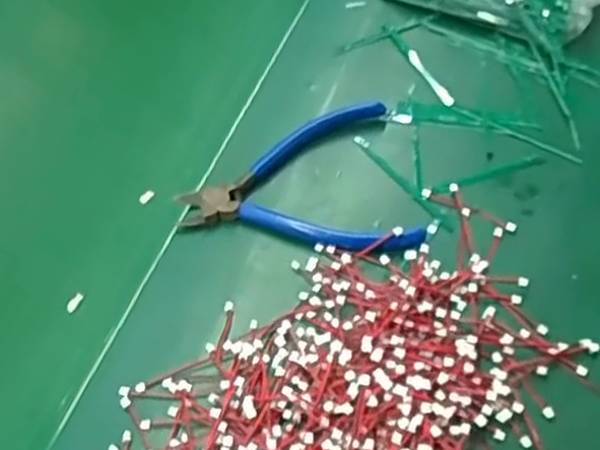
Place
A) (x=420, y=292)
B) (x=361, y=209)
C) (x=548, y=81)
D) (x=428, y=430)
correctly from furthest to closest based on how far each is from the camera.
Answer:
(x=548, y=81) → (x=361, y=209) → (x=420, y=292) → (x=428, y=430)

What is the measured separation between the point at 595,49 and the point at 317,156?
0.213 meters

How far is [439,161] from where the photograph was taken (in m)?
0.472

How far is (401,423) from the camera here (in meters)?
0.368

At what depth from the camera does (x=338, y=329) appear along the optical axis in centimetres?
40.5

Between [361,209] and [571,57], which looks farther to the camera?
[571,57]

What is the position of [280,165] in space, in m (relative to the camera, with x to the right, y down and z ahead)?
(-0.012, -0.037, 0.470)

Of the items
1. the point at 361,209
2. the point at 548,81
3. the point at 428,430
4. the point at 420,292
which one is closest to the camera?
the point at 428,430

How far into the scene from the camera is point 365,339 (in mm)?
392

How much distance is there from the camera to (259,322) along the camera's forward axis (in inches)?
16.44

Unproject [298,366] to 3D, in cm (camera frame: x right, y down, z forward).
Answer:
(-0.1, 7.2, 39.2)

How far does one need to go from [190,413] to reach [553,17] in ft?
1.153

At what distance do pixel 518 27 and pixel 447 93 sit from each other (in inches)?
2.99

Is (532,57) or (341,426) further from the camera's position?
(532,57)

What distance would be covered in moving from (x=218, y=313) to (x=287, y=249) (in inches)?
2.16

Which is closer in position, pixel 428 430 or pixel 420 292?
pixel 428 430

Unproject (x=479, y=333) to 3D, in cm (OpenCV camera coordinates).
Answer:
(9.5, 5.7, 40.4)

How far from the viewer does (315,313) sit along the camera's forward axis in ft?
1.368

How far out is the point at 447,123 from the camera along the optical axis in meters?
0.490

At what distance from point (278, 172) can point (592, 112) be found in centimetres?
20.8

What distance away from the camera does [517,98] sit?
0.498 meters

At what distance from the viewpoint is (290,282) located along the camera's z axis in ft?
1.407

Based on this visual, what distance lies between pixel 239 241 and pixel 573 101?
238 mm
